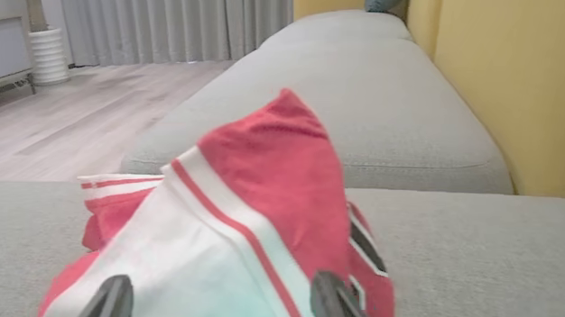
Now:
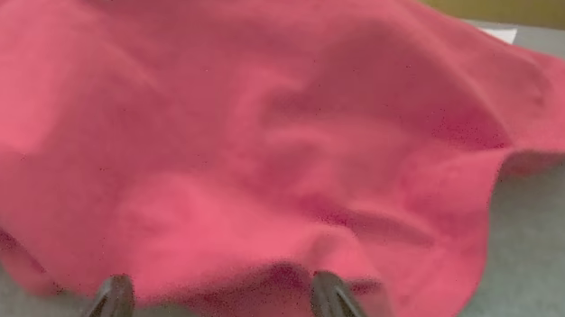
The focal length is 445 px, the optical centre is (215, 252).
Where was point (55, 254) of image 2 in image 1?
out of view
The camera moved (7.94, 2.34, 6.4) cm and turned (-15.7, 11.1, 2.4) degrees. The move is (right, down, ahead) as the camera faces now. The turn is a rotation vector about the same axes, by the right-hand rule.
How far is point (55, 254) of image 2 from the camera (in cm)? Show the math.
Match in image 1: out of view, so can't triangulate
Depth by eye ≈ 10.9 cm
